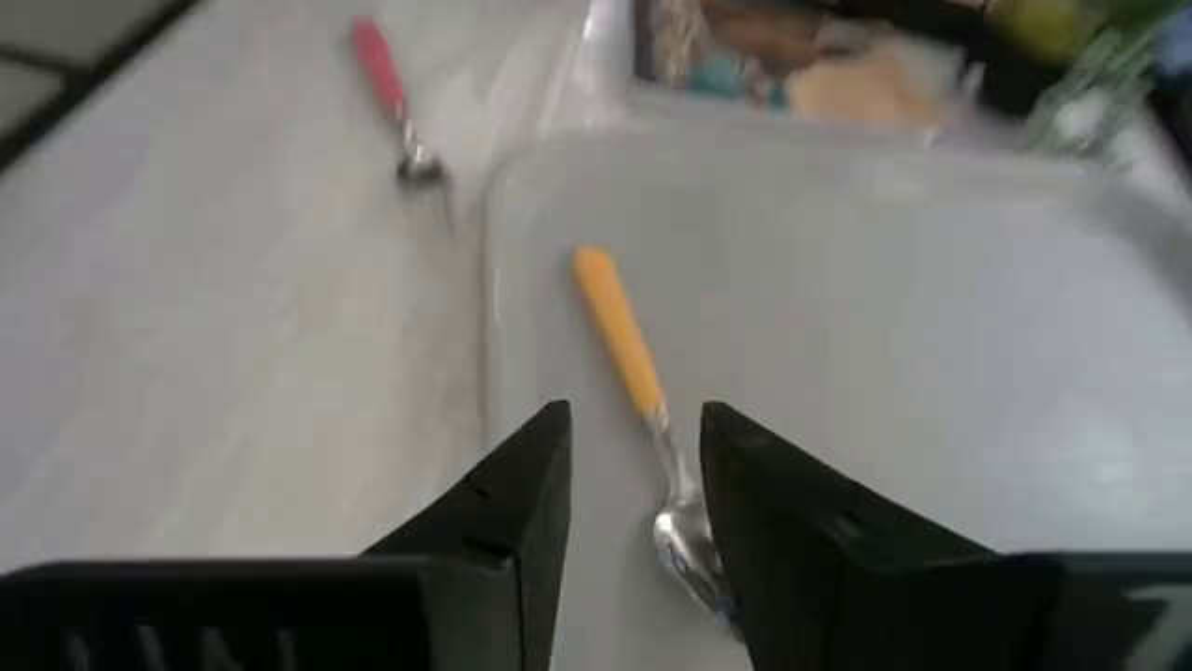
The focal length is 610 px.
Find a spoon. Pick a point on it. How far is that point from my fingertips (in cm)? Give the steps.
Where the fingertips would meet: pixel (654, 437), depth ≈ 10.9 cm
Spoon: pixel (634, 373), depth ≈ 27.3 cm
Forward = object depth − fingertip depth = 27.3 − 10.9 = 16.4 cm
Right of the fingertips ≈ 0.7 cm
Down from the fingertips ≈ -0.1 cm
Total distance = √(forward² + right² + down²) = √(16.4² + 0.7² + (-0.1)²) = 16.4 cm
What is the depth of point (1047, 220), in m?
0.40
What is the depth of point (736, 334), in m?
0.30
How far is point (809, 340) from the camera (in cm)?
30.7
